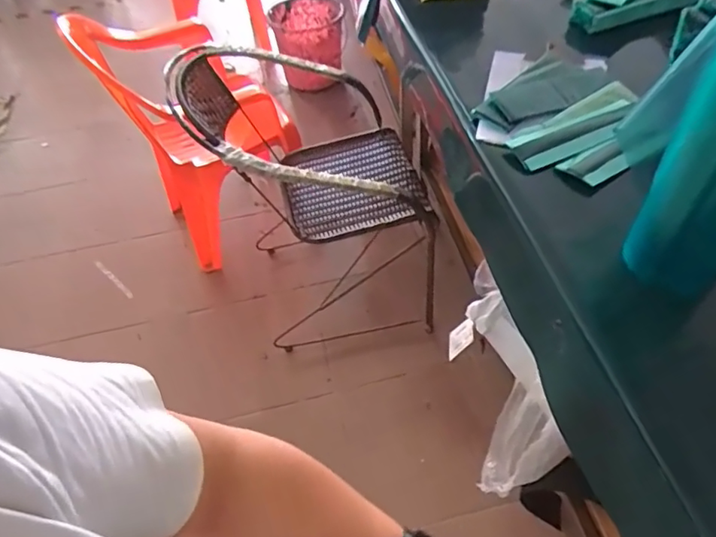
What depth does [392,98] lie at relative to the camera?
224.4 centimetres

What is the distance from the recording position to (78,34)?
1.77m

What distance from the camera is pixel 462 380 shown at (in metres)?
1.51

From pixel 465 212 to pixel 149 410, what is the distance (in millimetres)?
855

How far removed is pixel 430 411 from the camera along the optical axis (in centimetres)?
149.5

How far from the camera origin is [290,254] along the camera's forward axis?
185.3cm

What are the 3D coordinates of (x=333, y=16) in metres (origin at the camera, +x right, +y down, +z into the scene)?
(-0.102, -1.055, 2.315)

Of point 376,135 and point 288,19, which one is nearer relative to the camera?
point 376,135

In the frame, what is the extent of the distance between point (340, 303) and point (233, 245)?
2.044 feet

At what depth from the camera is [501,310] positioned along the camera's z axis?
1315mm

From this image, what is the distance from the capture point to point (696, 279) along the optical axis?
757 mm

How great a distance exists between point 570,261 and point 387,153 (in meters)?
0.80

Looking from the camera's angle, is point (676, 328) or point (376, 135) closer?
point (676, 328)

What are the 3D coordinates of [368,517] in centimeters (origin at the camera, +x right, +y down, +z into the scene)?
(0.8, 17.7, 39.4)

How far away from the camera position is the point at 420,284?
1.53 meters

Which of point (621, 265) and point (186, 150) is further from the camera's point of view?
point (186, 150)

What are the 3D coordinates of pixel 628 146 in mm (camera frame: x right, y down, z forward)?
(441, -199, 903)

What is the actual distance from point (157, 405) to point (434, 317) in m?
1.39

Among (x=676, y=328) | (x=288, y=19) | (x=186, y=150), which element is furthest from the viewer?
(x=288, y=19)

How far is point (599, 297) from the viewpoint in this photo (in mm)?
851

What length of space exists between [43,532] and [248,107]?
1.41 m

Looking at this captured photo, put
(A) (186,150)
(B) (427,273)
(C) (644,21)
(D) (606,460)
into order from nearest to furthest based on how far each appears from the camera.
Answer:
1. (D) (606,460)
2. (C) (644,21)
3. (B) (427,273)
4. (A) (186,150)

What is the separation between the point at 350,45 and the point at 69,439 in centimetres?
244.8
